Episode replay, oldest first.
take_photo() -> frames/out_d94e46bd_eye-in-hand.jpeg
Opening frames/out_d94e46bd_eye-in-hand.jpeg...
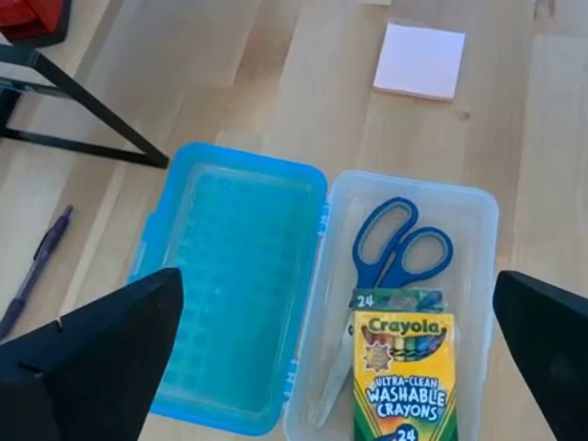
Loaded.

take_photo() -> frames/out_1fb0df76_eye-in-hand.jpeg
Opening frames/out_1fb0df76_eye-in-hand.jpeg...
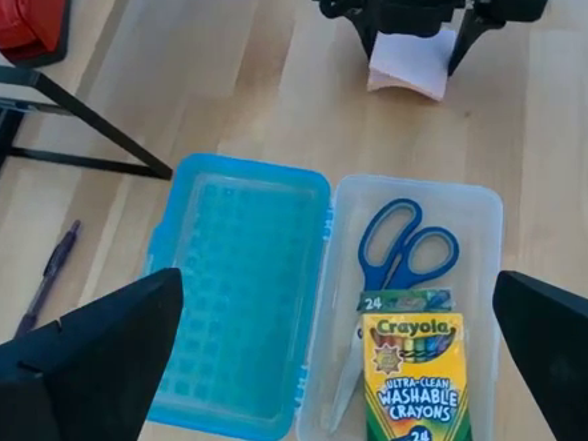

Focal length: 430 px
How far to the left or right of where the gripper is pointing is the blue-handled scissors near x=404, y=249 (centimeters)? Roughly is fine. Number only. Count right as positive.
+8
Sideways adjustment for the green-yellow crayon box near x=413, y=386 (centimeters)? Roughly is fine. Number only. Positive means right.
+7
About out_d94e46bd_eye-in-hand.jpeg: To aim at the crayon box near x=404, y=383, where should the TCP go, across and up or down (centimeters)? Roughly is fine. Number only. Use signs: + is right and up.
[+6, -15]
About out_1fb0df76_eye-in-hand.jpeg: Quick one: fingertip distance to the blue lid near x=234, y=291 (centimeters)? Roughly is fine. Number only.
27
